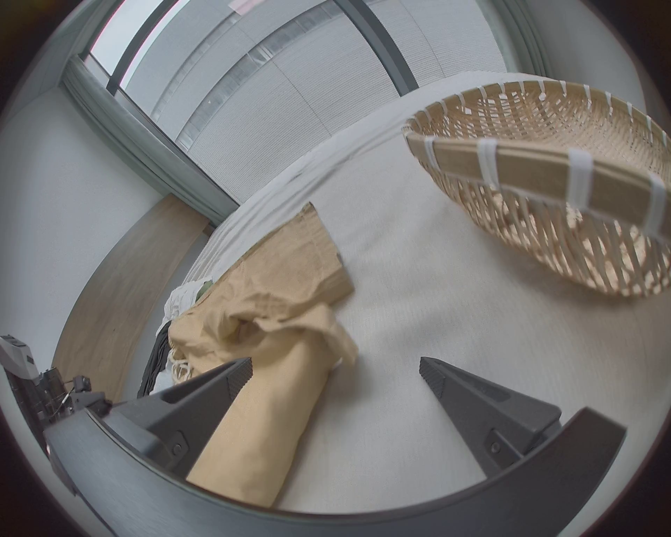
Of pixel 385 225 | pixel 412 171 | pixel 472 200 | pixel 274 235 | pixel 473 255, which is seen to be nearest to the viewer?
pixel 472 200

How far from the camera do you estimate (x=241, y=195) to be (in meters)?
1.18

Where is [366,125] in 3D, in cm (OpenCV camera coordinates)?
(11.4, -51.8, 54.4)

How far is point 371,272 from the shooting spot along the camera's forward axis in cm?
15.7

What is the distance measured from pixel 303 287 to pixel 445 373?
150mm

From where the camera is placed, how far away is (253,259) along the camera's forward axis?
1.122ft

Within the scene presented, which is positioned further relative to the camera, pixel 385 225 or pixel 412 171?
pixel 412 171

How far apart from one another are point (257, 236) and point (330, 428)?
1.387 ft

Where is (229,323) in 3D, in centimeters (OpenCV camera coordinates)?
(-10.4, 5.4, 15.9)

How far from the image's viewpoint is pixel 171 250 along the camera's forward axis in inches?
35.14

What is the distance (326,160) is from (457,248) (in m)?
0.49

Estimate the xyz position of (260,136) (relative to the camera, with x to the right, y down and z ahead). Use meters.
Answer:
(-0.465, -0.824, 0.921)

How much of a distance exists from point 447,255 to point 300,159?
3.335 feet

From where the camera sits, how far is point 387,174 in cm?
24.4

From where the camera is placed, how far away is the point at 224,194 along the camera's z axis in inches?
43.42

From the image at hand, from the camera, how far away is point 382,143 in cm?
33.6

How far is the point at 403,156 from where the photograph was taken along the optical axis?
252mm

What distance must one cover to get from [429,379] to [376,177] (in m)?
0.27

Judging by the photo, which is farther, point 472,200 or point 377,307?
point 377,307

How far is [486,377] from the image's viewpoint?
0.07m

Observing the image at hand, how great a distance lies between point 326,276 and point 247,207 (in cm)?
89.7

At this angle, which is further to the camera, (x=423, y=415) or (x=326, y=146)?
(x=326, y=146)

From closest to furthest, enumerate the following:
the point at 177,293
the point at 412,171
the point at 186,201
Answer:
the point at 412,171 → the point at 177,293 → the point at 186,201
